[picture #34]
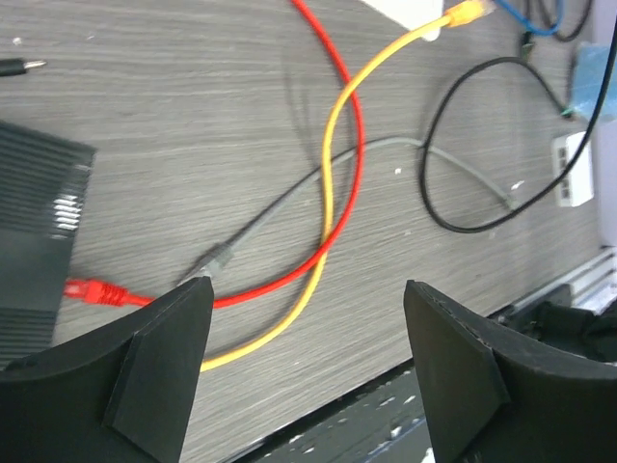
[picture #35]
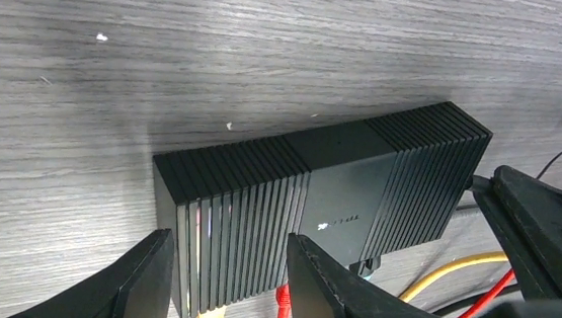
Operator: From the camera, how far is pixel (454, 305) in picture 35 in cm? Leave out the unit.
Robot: 39.3
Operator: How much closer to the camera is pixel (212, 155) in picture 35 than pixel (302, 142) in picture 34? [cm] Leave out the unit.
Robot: 17.8
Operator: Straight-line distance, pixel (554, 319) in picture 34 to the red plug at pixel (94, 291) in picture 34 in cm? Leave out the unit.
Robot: 55.5
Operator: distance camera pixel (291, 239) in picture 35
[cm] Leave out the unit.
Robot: 13.1
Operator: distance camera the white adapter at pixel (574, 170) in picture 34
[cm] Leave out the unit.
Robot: 60.3
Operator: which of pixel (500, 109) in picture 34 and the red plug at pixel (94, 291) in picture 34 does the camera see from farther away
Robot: pixel (500, 109) in picture 34
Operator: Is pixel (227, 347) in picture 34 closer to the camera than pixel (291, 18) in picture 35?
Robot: no
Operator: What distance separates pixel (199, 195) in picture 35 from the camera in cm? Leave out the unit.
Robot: 14.1
